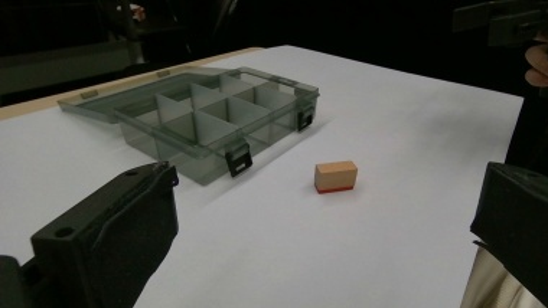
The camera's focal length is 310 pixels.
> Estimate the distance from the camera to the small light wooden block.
It's roughly 281 millimeters from the lens.
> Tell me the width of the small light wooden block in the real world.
It's about 26 millimeters across.
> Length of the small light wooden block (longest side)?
My estimate is 38 millimeters.
